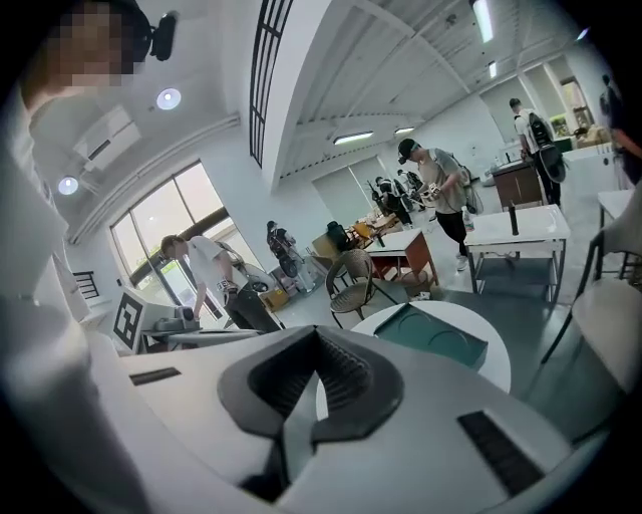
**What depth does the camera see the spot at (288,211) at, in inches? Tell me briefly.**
The camera sees the spot at (288,211) at a depth of 157.9 inches.

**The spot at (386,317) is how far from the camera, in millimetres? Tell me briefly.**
The distance from the camera to the spot at (386,317) is 505 millimetres.

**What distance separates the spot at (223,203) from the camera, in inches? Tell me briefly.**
From the lens, the spot at (223,203) is about 134.6 inches away.

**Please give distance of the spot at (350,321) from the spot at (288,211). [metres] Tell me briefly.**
The Euclidean distance from the spot at (350,321) to the spot at (288,211) measures 3.254 metres.

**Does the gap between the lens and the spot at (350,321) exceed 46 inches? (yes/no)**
yes

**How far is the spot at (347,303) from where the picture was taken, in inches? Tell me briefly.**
The spot at (347,303) lies at roughly 48.1 inches from the camera.

